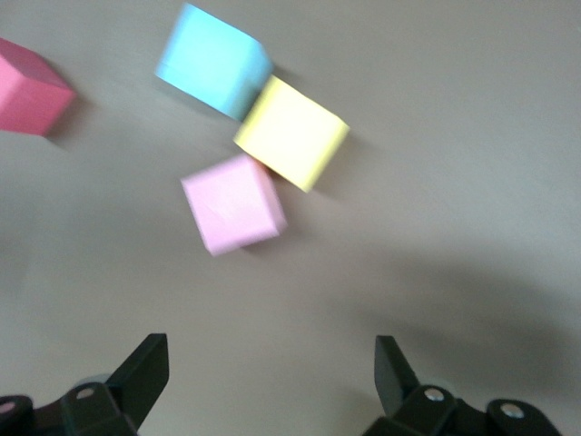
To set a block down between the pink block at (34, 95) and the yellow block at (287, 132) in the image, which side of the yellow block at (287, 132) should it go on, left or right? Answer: Left
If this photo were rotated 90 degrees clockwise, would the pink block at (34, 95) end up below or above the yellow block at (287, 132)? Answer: Above
